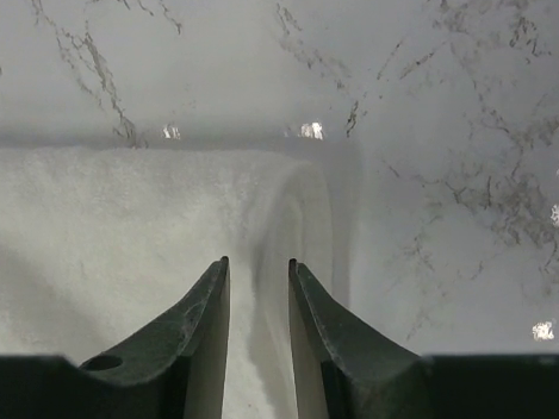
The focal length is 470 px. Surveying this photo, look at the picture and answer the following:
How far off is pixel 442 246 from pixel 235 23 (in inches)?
4.64

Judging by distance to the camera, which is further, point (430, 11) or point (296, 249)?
point (296, 249)

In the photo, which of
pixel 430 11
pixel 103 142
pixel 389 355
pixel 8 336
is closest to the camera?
pixel 389 355

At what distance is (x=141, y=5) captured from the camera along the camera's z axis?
202 millimetres

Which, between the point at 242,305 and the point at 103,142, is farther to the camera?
the point at 103,142

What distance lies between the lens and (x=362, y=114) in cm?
17.2

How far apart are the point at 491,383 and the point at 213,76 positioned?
0.18 meters

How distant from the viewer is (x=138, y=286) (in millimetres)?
216

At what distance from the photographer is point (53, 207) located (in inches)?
9.16

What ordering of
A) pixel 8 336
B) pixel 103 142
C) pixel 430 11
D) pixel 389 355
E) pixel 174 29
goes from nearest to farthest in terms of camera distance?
pixel 389 355 < pixel 430 11 < pixel 174 29 < pixel 103 142 < pixel 8 336

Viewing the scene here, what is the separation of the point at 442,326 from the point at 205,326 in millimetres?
118

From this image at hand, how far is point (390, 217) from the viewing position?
17.8cm

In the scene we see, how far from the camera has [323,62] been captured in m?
0.17

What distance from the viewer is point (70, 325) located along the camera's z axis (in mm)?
246

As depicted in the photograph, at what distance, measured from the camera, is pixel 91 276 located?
0.23 metres

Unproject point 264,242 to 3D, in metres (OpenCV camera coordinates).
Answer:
(-0.006, 0.012, 0.171)

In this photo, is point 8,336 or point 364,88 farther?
point 8,336

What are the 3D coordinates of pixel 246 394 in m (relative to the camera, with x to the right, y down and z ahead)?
(-0.015, 0.081, 0.202)

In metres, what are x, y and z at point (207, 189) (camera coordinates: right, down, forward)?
(-0.028, -0.008, 0.182)

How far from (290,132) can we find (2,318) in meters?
0.21

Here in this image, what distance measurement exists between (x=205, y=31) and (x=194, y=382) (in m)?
0.15

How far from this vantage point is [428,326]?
182 mm
